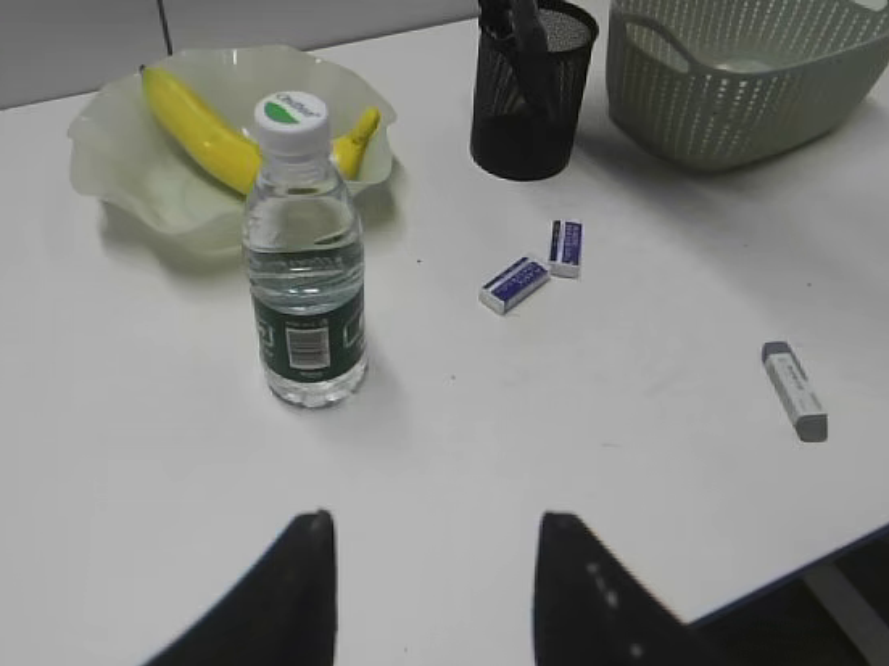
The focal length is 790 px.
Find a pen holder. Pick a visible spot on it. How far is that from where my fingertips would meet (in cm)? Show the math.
Where the fingertips would meet: pixel (435, 588), depth ≈ 12.0 cm
Pen holder: pixel (525, 92), depth ≈ 53.5 cm
Forward = object depth - fingertip depth = 53.5 - 12.0 = 41.5 cm
Right of the fingertips ≈ 7.0 cm
Down from the fingertips ≈ -21.2 cm
Straight-line distance = √(forward² + right² + down²) = √(41.5² + 7.0² + (-21.2)²) = 47.1 cm
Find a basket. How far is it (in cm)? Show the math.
Pixel: (719, 84)
Edges: (607, 85), (873, 85)
Size in the image = 873 - 607 = 266 px
Actual size ≈ 19.4 cm
Distance from the camera = focal length × actual size / size in the image = 790 × 19.4 / 266 = 57.6 cm
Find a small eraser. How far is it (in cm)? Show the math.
Pixel: (806, 411)
Edges: (771, 343), (820, 441)
Size in the image = √((820 - 771)² + (441 - 343)²) = 110 px
Actual size ≈ 6.7 cm
Distance from the camera = focal length × actual size / size in the image = 790 × 6.7 / 110 = 48.1 cm
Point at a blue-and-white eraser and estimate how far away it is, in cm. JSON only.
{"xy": [566, 248], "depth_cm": 52.5}
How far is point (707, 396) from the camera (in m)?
0.46
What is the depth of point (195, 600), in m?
0.36
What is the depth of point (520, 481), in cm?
41.2
